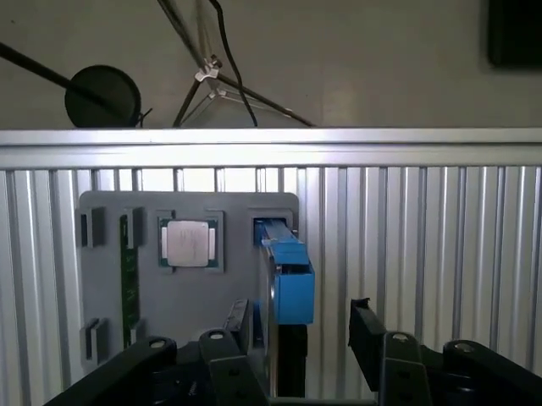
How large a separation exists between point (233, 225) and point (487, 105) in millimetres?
1203

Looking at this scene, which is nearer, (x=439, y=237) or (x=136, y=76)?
(x=439, y=237)

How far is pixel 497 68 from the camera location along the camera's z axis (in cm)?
113.6

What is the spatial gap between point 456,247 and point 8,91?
139.0 centimetres

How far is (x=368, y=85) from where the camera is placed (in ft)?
3.701

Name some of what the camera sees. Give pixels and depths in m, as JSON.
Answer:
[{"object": "grey plastic holder", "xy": [195, 297], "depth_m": 0.319}, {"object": "slatted metal counter", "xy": [423, 254], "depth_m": 0.332}]

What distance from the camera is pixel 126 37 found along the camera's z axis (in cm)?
108.9

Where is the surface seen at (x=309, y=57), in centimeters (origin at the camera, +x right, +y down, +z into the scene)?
(12.4, -49.6, 111.2)

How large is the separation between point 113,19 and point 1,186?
1012 millimetres

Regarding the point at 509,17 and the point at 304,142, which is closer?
the point at 304,142

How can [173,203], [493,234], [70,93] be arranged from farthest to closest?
[70,93], [493,234], [173,203]

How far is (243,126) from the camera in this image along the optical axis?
3.566ft

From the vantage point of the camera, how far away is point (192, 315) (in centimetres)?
32.0

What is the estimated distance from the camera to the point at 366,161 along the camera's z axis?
0.322 metres

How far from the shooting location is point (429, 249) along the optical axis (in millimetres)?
331

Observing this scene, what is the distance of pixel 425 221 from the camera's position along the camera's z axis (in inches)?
12.95

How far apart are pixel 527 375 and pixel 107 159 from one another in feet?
1.086

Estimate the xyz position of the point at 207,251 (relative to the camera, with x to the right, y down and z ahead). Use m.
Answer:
(-0.059, 0.042, 0.302)
